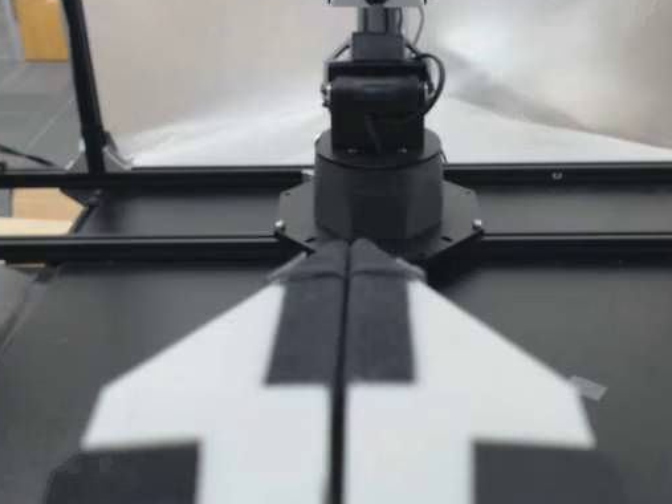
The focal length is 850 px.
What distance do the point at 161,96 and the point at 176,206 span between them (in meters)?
0.173

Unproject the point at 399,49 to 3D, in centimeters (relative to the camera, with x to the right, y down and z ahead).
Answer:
(5.1, -16.1, 67.5)

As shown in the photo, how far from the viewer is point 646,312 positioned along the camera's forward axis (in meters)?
0.714

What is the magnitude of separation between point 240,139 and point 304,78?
10.9cm

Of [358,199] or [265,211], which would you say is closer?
[358,199]

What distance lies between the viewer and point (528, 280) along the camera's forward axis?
76.8cm

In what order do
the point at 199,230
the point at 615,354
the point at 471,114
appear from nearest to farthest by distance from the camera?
1. the point at 615,354
2. the point at 199,230
3. the point at 471,114

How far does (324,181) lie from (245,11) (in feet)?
1.190

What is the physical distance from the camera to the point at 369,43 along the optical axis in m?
0.672

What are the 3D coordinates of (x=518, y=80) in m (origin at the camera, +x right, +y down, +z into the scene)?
(0.235, -0.220, 1.088)

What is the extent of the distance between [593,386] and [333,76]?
31.4cm

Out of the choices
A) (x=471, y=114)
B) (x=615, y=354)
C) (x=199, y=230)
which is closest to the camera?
(x=615, y=354)

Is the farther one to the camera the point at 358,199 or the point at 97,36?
the point at 97,36

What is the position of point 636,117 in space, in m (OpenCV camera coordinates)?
(0.383, -0.171, 1.076)

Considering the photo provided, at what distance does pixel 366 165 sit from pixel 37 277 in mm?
336

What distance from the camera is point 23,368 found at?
0.666 m

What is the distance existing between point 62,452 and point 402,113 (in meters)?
0.362

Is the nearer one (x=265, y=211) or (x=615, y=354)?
(x=615, y=354)

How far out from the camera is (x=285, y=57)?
103.3cm

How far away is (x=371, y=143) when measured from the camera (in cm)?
70.8

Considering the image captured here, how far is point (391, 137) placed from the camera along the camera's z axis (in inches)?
27.71

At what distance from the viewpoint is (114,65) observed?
1.006 m

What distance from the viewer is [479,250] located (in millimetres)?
802
